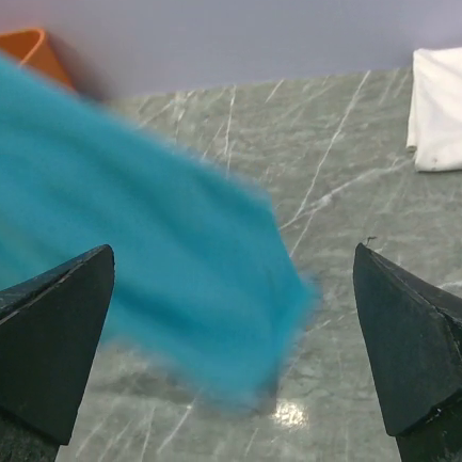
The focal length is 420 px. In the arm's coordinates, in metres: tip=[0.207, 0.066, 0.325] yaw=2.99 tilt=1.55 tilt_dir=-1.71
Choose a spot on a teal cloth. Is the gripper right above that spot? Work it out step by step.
Teal cloth: pixel (198, 248)
Where the gripper would land: (350, 429)
Gap right in the picture: about -0.098 m
Gap up in the picture: about 0.126 m
Picture right, in the arm's axes = (cos(yaw), sin(yaw)) = (cos(2.99), sin(2.99)) = (-0.989, 0.151)
Picture up, in the arm's axes = (-sin(yaw), cos(yaw)) = (-0.151, -0.989)
Move = gap right * picture right + gap up * picture up = -0.098 * (-0.989, 0.151) + 0.126 * (-0.151, -0.989) = (0.078, -0.139) m
Target = tip + move = (0.207, 0.066) + (0.078, -0.139) = (0.285, -0.073) m
Distance to move = sqrt(0.078^2 + (-0.139)^2) = 0.159 m
Lined up (within 0.02 m)? 0.159 >= 0.02, so no
